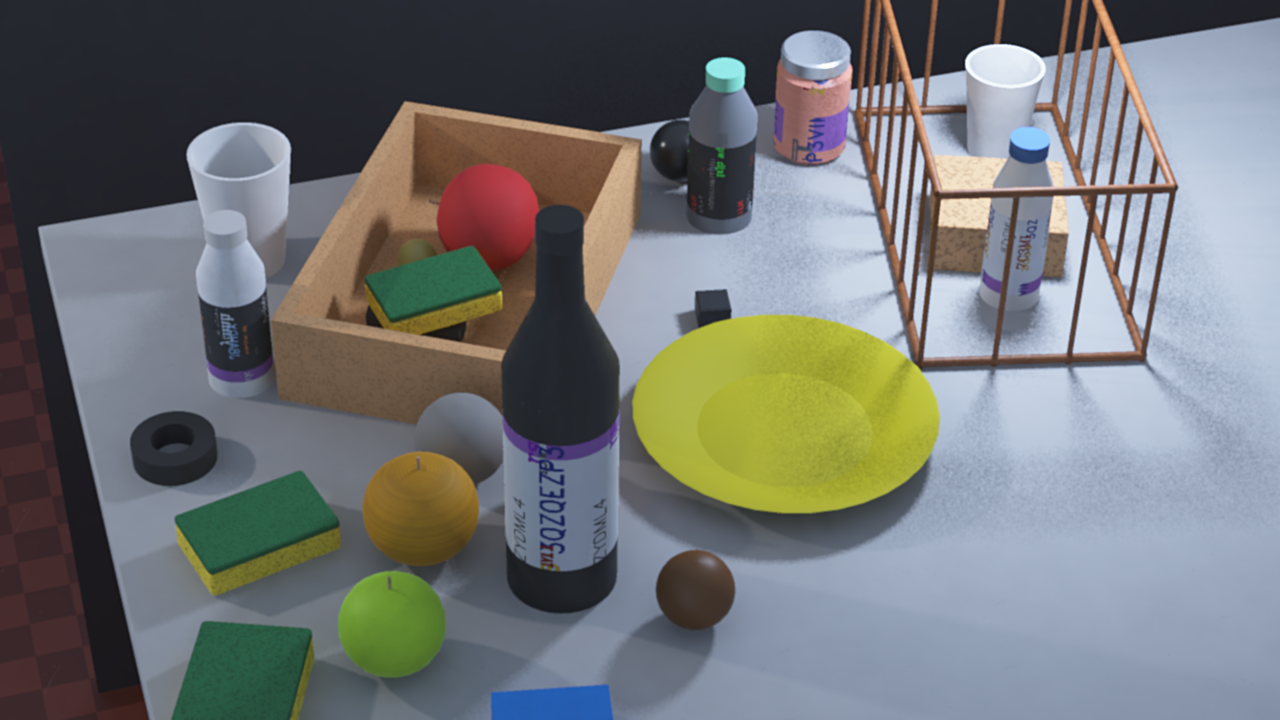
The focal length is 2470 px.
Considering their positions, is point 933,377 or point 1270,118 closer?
point 933,377

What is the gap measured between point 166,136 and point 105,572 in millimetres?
566

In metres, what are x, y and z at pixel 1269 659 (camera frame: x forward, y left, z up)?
(1.647, -0.419, -0.200)

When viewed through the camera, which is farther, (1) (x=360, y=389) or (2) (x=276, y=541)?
(1) (x=360, y=389)

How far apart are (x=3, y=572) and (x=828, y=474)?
1513 mm

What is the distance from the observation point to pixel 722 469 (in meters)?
1.78

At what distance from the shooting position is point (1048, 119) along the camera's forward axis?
84.59 inches

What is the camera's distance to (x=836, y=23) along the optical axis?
8.446 ft

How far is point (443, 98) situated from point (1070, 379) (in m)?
0.85

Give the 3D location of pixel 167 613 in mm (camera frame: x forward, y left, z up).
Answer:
(1665, 318, -171)

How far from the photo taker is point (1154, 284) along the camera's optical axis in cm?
184.3

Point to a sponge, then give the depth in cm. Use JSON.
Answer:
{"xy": [257, 532], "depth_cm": 168.9}

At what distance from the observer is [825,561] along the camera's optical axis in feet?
5.62

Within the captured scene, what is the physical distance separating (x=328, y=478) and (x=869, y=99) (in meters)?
0.60

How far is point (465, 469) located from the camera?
5.678 feet

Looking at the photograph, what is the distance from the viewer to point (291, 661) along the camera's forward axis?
1595 millimetres

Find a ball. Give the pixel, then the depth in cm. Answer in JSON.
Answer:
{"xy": [463, 433], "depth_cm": 172.4}

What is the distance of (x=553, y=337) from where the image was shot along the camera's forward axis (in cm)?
154.2

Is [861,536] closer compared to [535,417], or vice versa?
[535,417]
